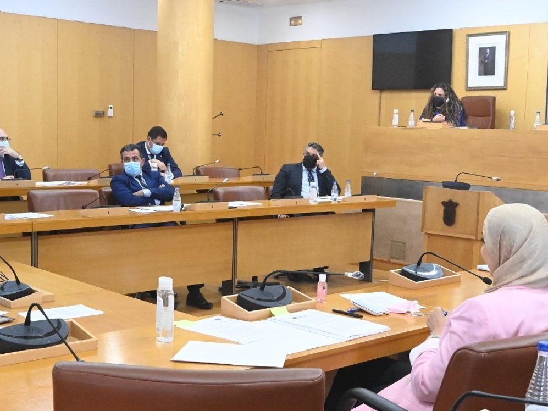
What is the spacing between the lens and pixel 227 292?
5.95 meters

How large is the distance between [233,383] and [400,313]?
1525 mm

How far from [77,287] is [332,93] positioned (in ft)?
26.5

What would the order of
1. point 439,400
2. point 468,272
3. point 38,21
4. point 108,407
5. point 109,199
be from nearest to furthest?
1. point 108,407
2. point 439,400
3. point 468,272
4. point 109,199
5. point 38,21

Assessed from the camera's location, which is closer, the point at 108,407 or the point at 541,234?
the point at 108,407

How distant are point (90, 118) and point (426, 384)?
8.79 m

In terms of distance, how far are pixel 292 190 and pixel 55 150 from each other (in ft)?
13.5

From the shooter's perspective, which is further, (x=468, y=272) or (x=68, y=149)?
(x=68, y=149)

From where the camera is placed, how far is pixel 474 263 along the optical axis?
5.95 meters

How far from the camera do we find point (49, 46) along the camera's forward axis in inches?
379

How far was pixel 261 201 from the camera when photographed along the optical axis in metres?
6.11

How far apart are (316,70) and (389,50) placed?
56.4 inches

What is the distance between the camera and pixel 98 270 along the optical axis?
4.89 m

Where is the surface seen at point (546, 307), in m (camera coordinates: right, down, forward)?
(0.78, 0.29, 2.14)

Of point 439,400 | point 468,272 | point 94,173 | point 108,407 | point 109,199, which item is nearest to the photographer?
point 108,407

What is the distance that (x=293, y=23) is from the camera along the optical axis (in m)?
11.3

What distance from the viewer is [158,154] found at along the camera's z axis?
769 centimetres

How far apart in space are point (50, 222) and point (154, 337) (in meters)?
2.41

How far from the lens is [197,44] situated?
8.85 m

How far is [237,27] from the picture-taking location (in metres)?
11.6

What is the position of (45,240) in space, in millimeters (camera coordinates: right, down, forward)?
(-1379, 210, 4626)

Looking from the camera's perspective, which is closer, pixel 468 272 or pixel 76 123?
pixel 468 272

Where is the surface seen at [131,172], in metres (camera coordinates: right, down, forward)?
(-1.19, -0.27, 6.36)
